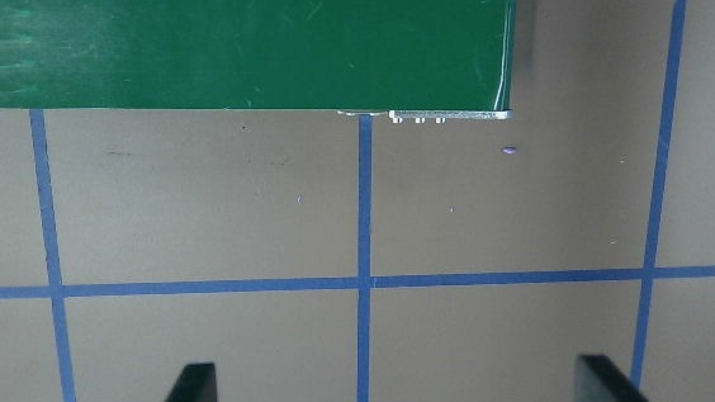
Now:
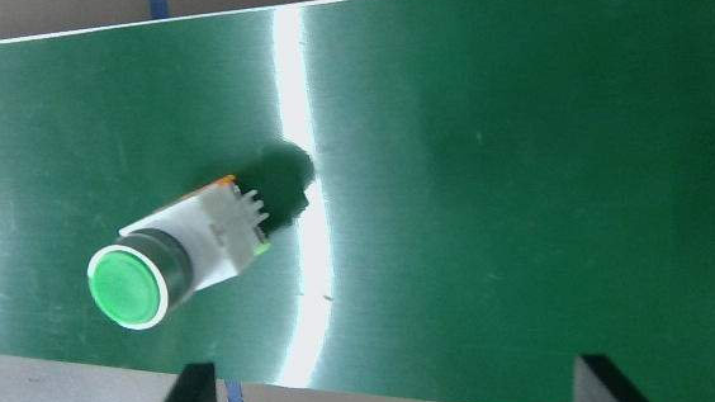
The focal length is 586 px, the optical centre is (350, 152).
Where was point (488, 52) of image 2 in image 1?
out of view
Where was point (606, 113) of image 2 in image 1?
out of view
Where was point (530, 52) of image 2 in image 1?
out of view
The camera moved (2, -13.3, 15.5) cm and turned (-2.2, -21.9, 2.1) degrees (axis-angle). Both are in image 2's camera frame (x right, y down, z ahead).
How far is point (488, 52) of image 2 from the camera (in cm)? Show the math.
In image 1: out of view, so can't triangulate
Estimated depth ≈ 18.7 cm
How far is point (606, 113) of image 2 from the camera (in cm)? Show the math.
In image 1: out of view, so can't triangulate
Estimated depth ≈ 18.2 cm
